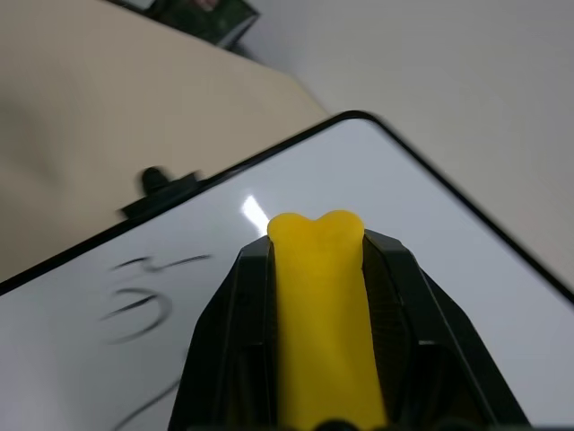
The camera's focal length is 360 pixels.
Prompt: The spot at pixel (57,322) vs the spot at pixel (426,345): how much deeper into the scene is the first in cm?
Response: 5.1 cm

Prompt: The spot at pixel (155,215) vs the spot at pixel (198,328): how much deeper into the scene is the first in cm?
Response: 6.6 cm

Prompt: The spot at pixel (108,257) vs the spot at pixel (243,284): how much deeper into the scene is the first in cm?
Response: 4.7 cm

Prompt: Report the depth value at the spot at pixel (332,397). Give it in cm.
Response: 7.7 cm

